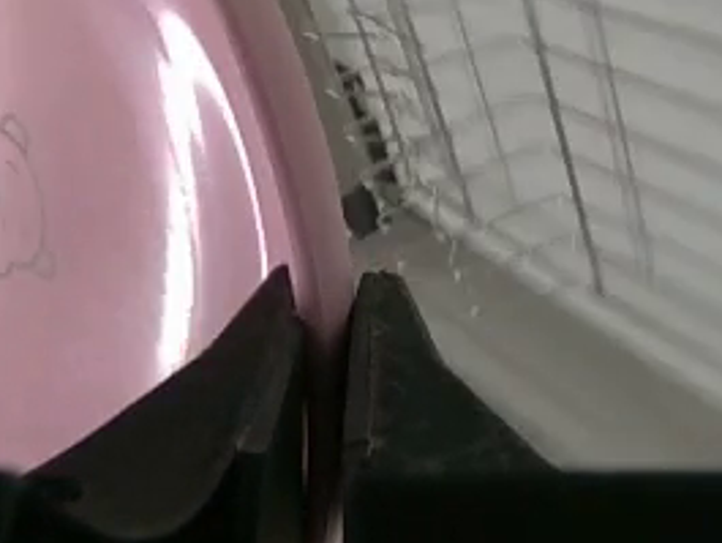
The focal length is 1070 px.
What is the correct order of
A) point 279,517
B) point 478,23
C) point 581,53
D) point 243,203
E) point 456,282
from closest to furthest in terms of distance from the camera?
point 279,517, point 243,203, point 581,53, point 478,23, point 456,282

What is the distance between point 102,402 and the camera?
195 mm

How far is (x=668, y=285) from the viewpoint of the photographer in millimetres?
576

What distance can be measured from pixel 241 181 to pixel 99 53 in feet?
0.112

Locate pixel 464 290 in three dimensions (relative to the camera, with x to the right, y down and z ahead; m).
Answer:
(0.071, 0.012, 0.737)

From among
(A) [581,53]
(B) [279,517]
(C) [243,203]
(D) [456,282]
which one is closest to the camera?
(B) [279,517]

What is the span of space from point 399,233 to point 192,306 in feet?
2.105

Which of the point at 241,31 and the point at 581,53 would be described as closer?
the point at 241,31

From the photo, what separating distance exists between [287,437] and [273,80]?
38 mm

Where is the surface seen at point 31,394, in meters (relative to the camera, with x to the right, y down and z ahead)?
(-0.063, 0.023, 0.208)

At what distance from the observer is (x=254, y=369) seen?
10.5cm

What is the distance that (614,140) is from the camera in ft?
1.686

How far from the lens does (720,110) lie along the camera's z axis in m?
0.429

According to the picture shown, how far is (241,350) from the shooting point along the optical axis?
111 mm

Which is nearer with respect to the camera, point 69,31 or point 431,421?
point 431,421

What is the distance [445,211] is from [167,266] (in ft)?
1.994

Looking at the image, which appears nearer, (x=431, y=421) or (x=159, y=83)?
(x=431, y=421)

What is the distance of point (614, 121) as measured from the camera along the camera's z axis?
50.1 cm

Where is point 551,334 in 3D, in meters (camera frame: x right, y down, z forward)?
(0.121, 0.039, 0.684)

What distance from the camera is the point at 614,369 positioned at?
0.648 metres

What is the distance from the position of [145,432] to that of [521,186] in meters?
0.566

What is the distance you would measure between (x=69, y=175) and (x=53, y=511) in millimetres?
145

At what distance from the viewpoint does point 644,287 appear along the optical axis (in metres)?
0.604
